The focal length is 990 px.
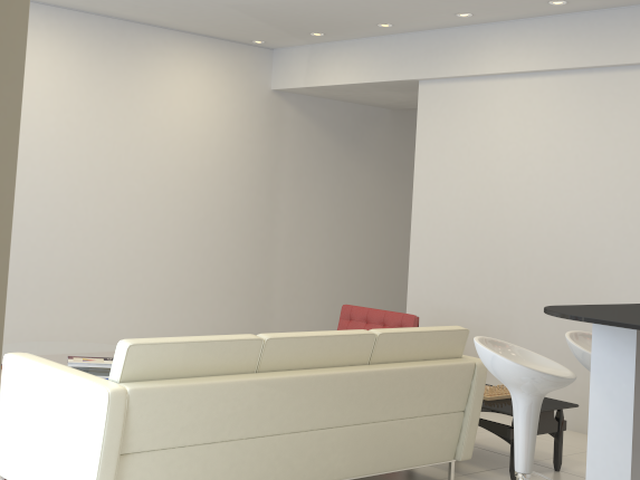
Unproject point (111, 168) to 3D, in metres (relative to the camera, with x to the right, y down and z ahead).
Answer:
(-1.92, -0.66, 8.98)

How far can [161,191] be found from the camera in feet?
30.8

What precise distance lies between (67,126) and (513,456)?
4.76 m

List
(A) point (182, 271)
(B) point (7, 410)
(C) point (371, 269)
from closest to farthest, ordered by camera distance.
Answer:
(B) point (7, 410), (A) point (182, 271), (C) point (371, 269)

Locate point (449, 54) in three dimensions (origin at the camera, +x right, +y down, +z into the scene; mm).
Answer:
(1123, -1615, 8606)

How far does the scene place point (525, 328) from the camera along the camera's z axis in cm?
814

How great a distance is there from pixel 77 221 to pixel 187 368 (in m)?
4.63

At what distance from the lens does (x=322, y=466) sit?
5157 mm

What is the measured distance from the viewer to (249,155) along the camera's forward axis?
10.1m

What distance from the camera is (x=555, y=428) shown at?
6.50 m

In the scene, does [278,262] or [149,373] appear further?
[278,262]

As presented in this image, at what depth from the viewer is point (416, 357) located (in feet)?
18.4

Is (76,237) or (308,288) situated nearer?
(76,237)

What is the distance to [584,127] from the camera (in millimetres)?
7779

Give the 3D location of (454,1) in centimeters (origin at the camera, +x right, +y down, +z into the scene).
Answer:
(103, -182, 755)

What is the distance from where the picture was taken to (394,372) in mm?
5352

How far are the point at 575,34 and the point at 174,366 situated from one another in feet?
15.5

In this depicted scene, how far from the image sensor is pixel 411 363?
18.1ft

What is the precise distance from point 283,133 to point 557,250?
3559 mm

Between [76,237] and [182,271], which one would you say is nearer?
[76,237]

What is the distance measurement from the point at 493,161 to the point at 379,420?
11.8 ft

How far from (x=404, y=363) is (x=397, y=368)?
146 mm

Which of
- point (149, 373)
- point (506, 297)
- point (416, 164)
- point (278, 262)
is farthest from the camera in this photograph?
point (278, 262)
